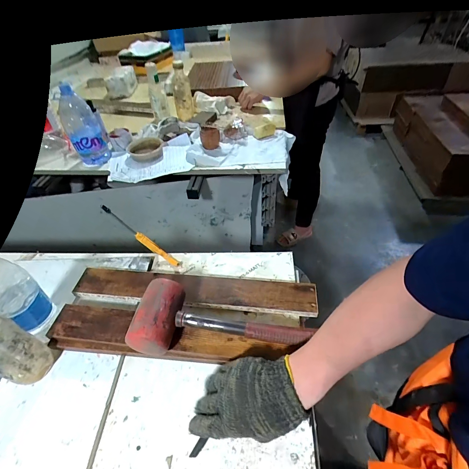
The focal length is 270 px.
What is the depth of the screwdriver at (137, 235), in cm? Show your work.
Opposite edges: (100, 207), (179, 266)
Real size across the view ≈ 22.0 cm
Size in pixels = √((179 − 100)² + (266 − 207)²) = 99 px
Depth = focal length × real size ÷ size in pixels = 270 × 22.0 ÷ 99 = 60.0 cm
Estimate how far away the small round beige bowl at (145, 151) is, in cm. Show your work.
Opposite edges: (128, 149), (162, 149)
Real size across the view ≈ 12.3 cm
Size in pixels = 162 − 128 = 34 px
Depth = focal length × real size ÷ size in pixels = 270 × 12.3 ÷ 34 = 97.7 cm
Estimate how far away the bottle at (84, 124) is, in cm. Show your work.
Opposite edges: (59, 86), (105, 163)
Real size across the view ≈ 29.8 cm
Size in pixels = √((105 − 59)² + (163 − 86)²) = 90 px
Depth = focal length × real size ÷ size in pixels = 270 × 29.8 ÷ 90 = 89.4 cm
